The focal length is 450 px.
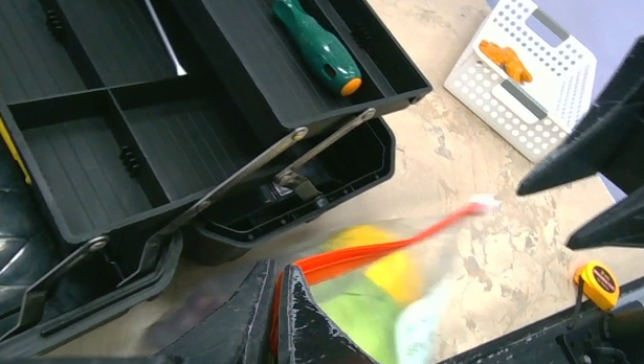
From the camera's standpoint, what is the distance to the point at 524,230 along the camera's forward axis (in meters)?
0.636

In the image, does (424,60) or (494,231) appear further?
(424,60)

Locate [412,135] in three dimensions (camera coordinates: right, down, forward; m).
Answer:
(0.123, -0.063, 0.628)

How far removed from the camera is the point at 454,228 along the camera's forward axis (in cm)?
57.2

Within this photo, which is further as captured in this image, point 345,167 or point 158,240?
point 345,167

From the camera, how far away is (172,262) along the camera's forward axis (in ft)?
0.915

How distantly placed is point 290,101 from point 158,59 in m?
0.108

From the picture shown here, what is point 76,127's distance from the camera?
0.268m

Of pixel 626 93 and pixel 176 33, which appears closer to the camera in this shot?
pixel 626 93

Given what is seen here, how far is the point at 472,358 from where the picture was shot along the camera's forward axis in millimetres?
483

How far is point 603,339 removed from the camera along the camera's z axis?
571 millimetres

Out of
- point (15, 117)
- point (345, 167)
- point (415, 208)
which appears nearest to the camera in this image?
point (15, 117)

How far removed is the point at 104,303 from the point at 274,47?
0.648ft

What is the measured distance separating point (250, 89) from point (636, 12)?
0.843 m

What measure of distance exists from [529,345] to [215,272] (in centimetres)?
37.7

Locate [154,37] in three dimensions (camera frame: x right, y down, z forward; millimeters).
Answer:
(-124, -107, 332)

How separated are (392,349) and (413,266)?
10.3cm

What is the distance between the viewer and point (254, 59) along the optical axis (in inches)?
11.75

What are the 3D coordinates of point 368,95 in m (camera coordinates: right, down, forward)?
(0.031, -0.060, 0.316)

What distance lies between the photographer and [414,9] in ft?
2.652

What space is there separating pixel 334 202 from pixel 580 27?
0.774 metres

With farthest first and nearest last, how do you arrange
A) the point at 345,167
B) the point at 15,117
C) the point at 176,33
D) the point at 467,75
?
the point at 467,75
the point at 345,167
the point at 176,33
the point at 15,117

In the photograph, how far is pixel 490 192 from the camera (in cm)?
64.3
